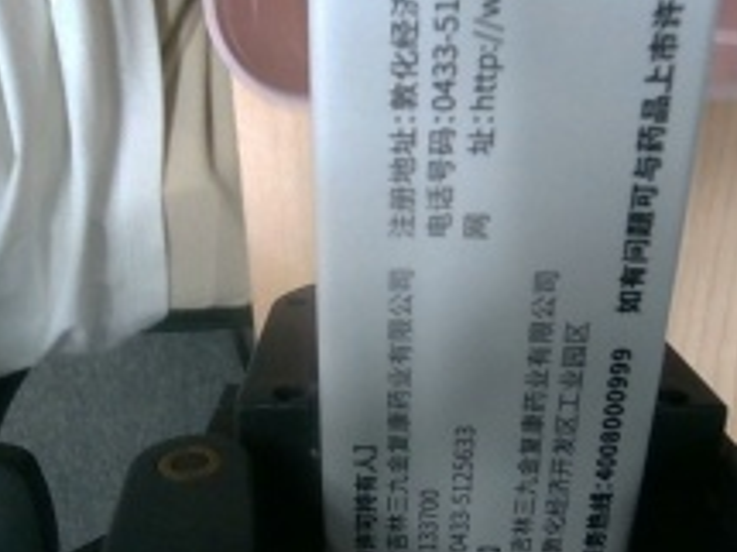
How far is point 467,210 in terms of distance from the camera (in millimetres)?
63

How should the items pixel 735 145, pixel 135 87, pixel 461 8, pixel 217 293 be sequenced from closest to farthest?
pixel 461 8 → pixel 735 145 → pixel 135 87 → pixel 217 293

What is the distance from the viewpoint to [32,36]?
0.316 m

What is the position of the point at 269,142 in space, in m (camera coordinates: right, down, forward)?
(-0.043, -0.057, 0.324)

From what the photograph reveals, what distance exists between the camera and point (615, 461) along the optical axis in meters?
0.070

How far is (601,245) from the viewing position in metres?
0.063

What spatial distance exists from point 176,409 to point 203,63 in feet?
2.397

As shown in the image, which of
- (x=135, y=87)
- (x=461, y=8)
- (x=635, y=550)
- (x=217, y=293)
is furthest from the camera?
(x=217, y=293)

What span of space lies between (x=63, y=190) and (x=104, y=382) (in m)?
0.705

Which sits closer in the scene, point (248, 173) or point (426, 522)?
point (426, 522)

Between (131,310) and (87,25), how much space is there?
0.163 metres

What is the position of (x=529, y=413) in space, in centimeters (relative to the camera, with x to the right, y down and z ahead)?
(1.5, 1.3, 6.9)

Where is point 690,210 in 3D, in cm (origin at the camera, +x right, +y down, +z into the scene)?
(14.1, -2.8, 32.7)

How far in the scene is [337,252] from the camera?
0.064 meters

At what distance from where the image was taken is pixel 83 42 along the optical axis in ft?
1.077

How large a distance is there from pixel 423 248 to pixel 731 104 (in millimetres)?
298

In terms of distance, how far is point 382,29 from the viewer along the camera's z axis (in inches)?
2.27

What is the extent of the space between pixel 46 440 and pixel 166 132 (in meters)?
0.817

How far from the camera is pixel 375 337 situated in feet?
0.220

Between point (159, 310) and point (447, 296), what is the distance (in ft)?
1.271

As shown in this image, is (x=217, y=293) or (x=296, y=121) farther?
(x=217, y=293)

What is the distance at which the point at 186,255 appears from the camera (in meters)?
0.399

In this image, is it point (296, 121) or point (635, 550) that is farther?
point (296, 121)
